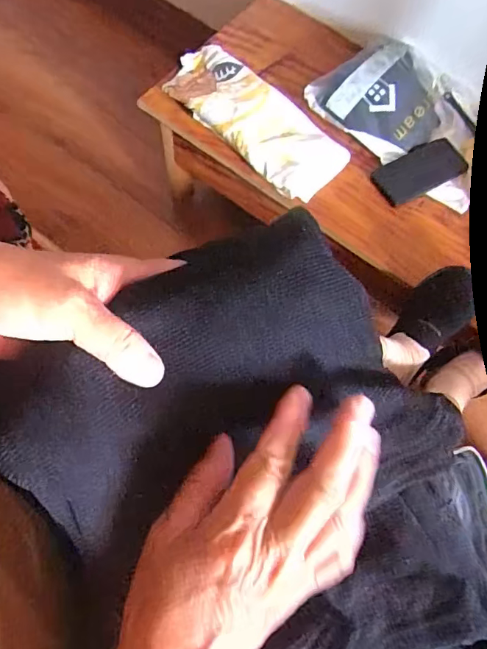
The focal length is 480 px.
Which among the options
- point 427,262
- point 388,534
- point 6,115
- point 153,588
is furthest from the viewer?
point 6,115

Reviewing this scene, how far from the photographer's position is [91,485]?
0.239 metres

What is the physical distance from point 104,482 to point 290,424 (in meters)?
0.099

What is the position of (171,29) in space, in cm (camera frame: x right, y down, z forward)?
(-20.6, -84.0, 135.4)

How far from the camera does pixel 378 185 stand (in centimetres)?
87.0

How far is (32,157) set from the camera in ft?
4.138

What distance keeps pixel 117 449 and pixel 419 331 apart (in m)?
0.600

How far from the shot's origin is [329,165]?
0.857m

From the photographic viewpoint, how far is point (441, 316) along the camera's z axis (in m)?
0.729

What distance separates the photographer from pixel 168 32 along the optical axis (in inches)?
53.50

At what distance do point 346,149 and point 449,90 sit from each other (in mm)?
275

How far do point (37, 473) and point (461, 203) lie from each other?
33.84 inches

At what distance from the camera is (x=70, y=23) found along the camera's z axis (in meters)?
1.378

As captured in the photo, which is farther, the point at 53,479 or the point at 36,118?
the point at 36,118

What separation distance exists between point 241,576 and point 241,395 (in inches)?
3.51

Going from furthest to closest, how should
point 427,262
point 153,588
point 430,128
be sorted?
point 430,128 > point 427,262 > point 153,588

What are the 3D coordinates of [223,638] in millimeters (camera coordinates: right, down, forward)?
(-9, 142, 214)

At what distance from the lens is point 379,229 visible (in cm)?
82.9

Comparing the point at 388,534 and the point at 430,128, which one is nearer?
the point at 388,534

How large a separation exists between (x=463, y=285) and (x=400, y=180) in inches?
9.92

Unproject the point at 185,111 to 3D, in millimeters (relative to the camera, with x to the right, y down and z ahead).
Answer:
(-107, -396, 884)

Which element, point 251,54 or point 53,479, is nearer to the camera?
point 53,479

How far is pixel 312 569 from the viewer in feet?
0.753
